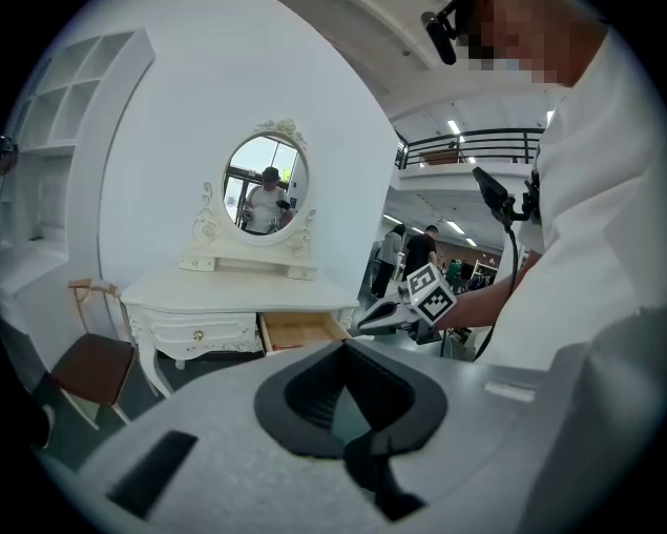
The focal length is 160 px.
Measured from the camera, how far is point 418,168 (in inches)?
112.13

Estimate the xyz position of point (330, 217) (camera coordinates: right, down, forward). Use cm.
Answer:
(-2.2, -34.4, 106.0)

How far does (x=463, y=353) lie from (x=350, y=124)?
10.219 feet

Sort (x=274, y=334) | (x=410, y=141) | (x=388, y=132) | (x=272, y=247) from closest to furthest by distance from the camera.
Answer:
(x=274, y=334) → (x=272, y=247) → (x=388, y=132) → (x=410, y=141)

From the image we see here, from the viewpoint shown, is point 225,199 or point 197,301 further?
point 225,199

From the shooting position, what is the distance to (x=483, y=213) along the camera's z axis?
287.7 cm

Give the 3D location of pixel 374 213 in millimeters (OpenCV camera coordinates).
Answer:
(348, -454, 1286)

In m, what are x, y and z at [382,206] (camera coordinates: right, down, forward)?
(0.435, -0.537, 1.313)

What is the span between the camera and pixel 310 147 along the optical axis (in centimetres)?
82.0

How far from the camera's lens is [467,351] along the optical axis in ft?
5.67

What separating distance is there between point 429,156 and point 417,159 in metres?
0.33

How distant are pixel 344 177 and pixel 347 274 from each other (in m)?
0.76

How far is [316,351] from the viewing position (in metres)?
0.09

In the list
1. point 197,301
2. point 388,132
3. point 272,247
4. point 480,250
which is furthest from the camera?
point 480,250

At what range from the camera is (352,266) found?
1.33 m

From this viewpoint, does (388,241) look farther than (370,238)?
Yes

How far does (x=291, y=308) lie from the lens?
2.037 ft

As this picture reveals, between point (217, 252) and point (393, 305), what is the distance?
0.82 metres

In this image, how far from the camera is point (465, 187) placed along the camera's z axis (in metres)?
2.11

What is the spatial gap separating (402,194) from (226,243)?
4156mm

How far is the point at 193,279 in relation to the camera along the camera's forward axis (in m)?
0.56

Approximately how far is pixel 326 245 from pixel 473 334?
8.586ft

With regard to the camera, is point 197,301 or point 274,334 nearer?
point 197,301
